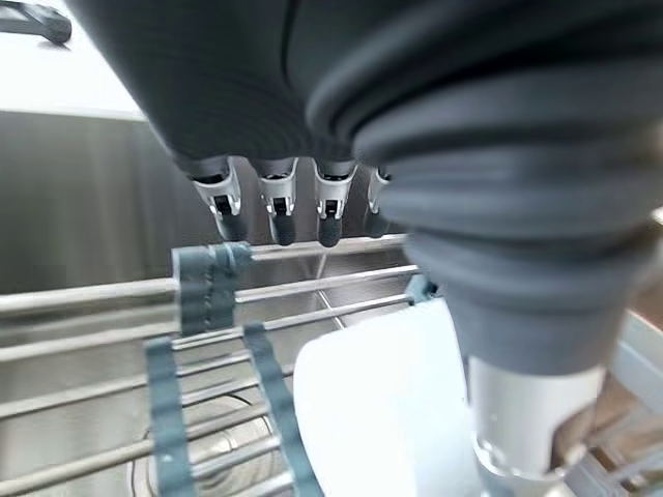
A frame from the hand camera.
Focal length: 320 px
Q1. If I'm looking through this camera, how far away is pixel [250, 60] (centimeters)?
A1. 6.0 centimetres.

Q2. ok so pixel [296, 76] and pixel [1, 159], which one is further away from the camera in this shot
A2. Pixel [1, 159].

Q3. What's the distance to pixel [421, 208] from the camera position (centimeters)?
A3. 6.2 centimetres.

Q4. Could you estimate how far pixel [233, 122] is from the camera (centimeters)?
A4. 8.0 centimetres.

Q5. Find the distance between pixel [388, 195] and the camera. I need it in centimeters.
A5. 7.1 centimetres.

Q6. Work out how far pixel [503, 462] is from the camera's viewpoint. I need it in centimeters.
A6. 7.6 centimetres.

